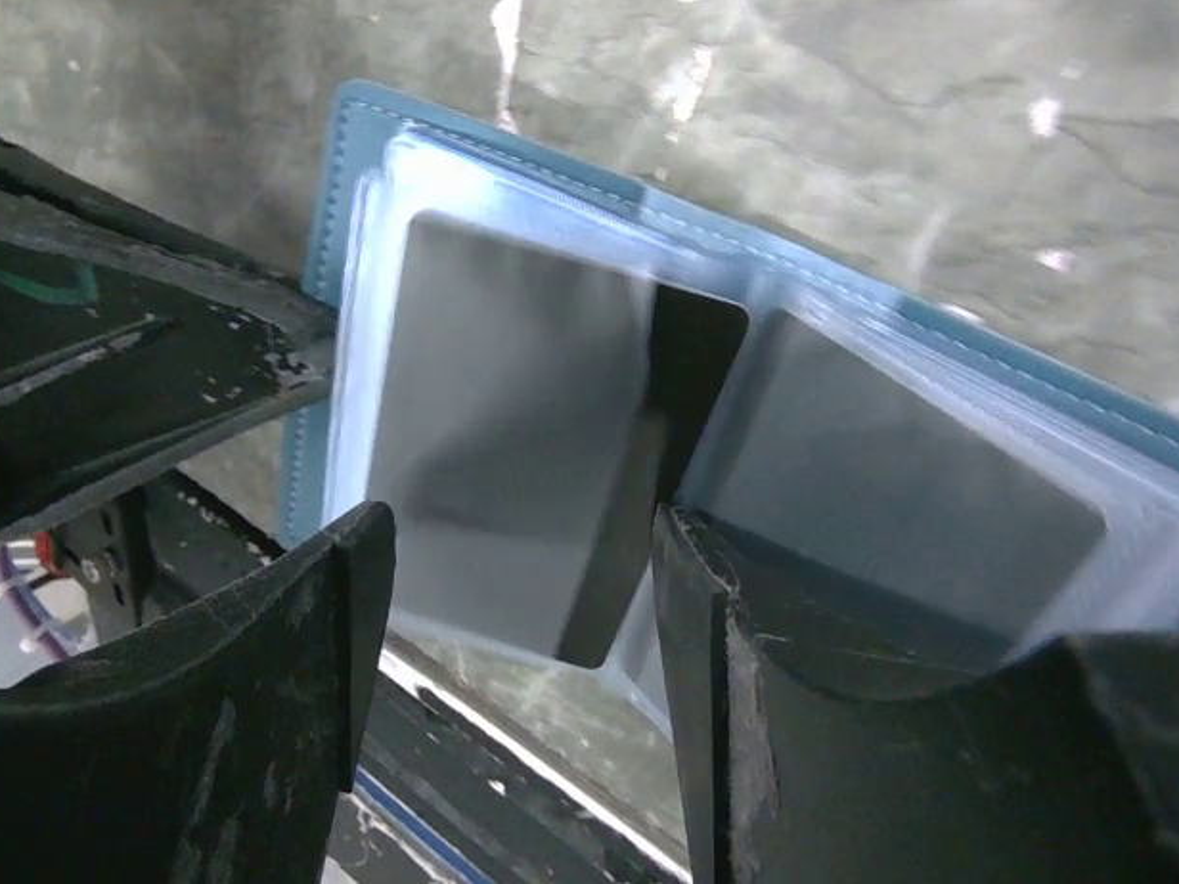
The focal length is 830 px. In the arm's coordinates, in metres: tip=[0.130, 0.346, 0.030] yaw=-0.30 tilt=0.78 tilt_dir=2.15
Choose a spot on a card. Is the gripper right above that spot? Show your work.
Card: pixel (513, 416)
Spot straight below the gripper: (522, 524)
Error right in the image ~ -0.001 m
Error up in the image ~ 0.021 m
Image right, in the arm's axes = (cos(yaw), sin(yaw)) = (cos(-0.30), sin(-0.30)) = (0.955, -0.296)
Image up, in the arm's axes = (-sin(yaw), cos(yaw)) = (0.296, 0.955)
Move = error right * image right + error up * image up = -0.001 * (0.955, -0.296) + 0.021 * (0.296, 0.955) = (0.005, 0.020) m
New position = tip + move = (0.130, 0.346) + (0.005, 0.020) = (0.135, 0.366) m
Length of the move = sqrt(0.005**2 + 0.020**2) = 0.021 m
Lined up (within 0.02 m)? 0.021 >= 0.02, so no
